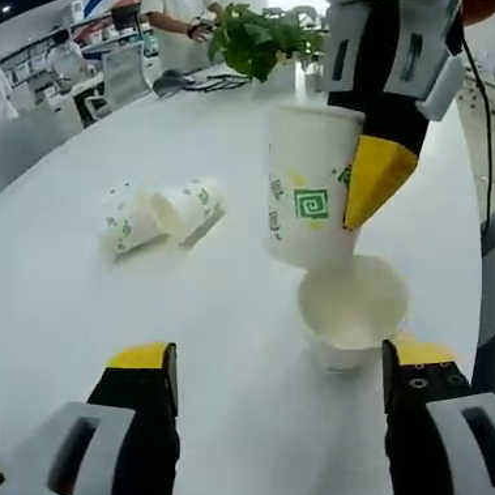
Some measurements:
If the camera moved only as far as the paper cup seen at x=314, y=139 is away, would it still fall short of the potted plant? yes
Suppose the lens is sharp at the distance of the potted plant. Is the paper cup blurry from being in front of the focus or behind the focus? in front of the focus
